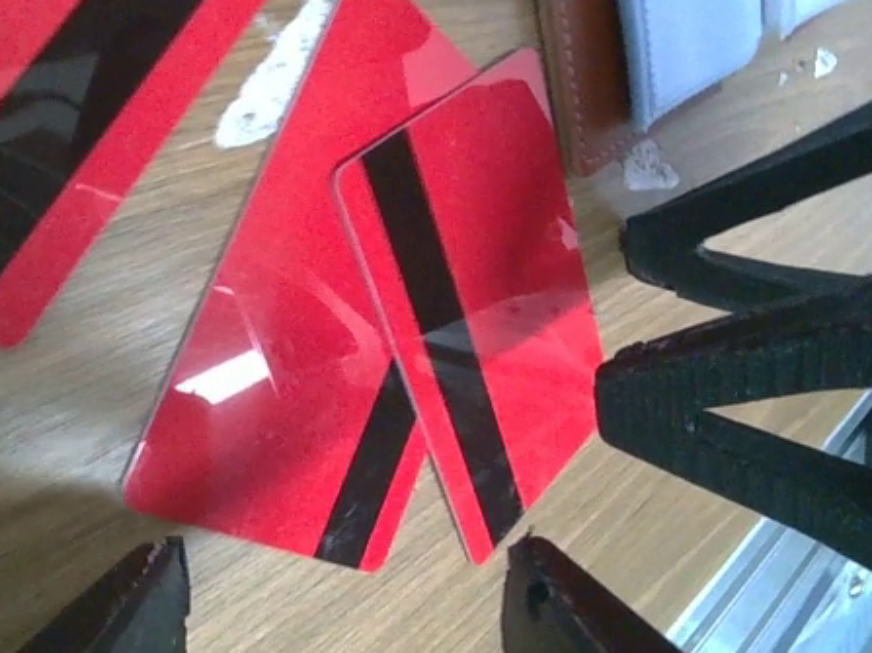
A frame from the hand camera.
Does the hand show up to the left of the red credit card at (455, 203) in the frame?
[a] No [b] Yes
[b] Yes
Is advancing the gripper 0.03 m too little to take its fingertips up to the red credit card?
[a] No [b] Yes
[b] Yes
